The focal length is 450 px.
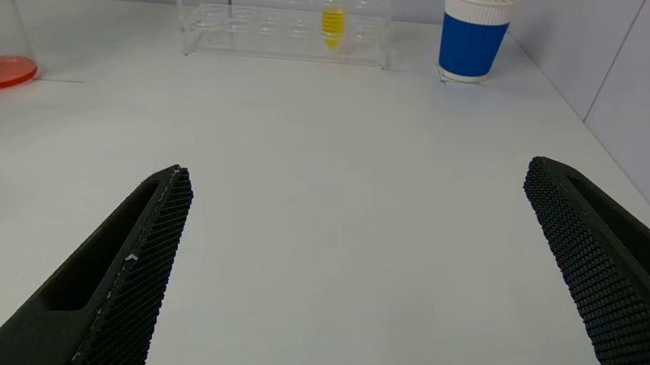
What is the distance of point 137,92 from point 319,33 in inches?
8.65

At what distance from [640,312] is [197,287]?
0.741ft

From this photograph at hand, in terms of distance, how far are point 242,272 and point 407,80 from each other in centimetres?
31.7

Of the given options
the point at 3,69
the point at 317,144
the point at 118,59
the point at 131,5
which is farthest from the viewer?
the point at 131,5

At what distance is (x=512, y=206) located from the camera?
333 mm

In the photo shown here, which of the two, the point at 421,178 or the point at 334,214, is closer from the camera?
the point at 334,214

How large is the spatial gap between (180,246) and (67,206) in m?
0.090

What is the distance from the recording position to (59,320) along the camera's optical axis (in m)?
0.075

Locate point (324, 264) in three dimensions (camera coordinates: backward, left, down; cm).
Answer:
(-27.7, 0.0, 5.1)

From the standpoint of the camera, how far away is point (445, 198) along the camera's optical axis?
0.337m

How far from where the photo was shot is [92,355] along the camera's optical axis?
0.236 feet

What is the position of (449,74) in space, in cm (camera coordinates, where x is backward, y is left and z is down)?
(-50.1, -14.0, -12.1)

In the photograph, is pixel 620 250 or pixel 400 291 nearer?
pixel 620 250

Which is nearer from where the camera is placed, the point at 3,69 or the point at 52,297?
the point at 52,297

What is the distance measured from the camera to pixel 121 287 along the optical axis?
0.274ft

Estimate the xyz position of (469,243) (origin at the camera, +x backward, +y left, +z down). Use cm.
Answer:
(-30.0, -9.8, 4.1)

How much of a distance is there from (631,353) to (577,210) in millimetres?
32

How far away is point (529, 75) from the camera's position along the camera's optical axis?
53.3 centimetres

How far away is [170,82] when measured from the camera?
45.6 cm

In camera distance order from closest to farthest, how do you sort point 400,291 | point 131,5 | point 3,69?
point 400,291
point 3,69
point 131,5

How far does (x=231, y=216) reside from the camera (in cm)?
30.5

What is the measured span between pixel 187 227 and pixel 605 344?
257mm

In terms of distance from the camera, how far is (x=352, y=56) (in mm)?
526
